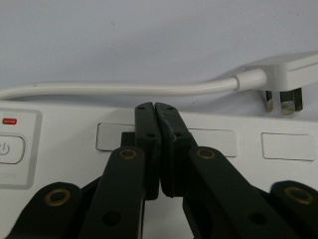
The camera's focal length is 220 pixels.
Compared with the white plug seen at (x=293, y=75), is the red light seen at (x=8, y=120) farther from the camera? No
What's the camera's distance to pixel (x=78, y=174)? The camera is 0.104 meters from pixel (x=78, y=174).
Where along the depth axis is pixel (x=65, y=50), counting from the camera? 0.143 meters.
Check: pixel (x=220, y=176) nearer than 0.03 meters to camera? No
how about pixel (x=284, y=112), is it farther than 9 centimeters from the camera Yes
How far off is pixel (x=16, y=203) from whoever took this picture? The camera is 0.096 meters from pixel (x=16, y=203).
